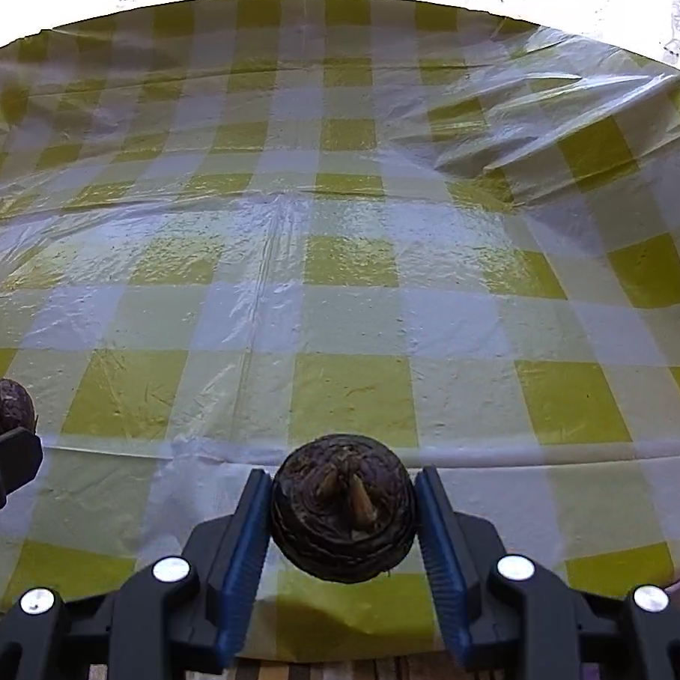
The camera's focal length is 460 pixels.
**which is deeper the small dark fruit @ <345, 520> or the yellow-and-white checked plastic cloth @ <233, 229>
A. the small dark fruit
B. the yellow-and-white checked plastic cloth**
B

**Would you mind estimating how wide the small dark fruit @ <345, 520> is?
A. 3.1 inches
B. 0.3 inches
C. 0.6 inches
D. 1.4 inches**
D

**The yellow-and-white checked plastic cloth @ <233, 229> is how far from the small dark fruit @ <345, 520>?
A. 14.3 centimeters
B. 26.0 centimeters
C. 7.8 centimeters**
B

